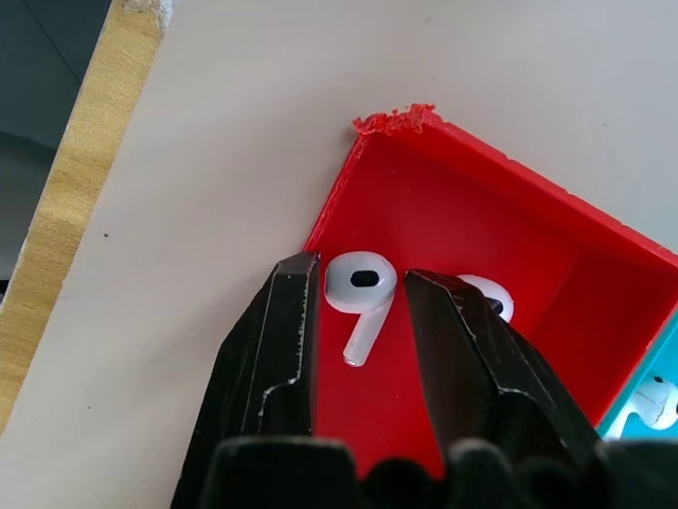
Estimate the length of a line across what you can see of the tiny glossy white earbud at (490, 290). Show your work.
Actual size ≈ 1.4 cm
Edges: (474, 275), (513, 313)
Size in the image = √((513 - 474)² + (313 - 275)²) = 54 px
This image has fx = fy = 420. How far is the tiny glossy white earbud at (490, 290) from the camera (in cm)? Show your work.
Depth = focal length × actual size / size in the image = 420 × 1.4 / 54 = 10.9 cm
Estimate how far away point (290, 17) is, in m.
0.10
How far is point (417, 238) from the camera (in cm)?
11.3
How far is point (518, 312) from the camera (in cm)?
12.3
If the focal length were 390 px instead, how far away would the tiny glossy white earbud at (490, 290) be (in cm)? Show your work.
Depth = focal length × actual size / size in the image = 390 × 1.4 / 54 = 10.1 cm
